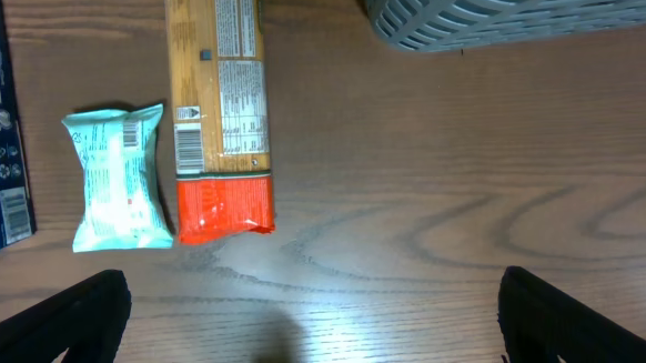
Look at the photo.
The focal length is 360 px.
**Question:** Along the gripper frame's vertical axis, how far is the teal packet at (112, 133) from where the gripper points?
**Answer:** Down 1.5 inches.

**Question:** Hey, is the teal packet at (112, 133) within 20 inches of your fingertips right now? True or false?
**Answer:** True.

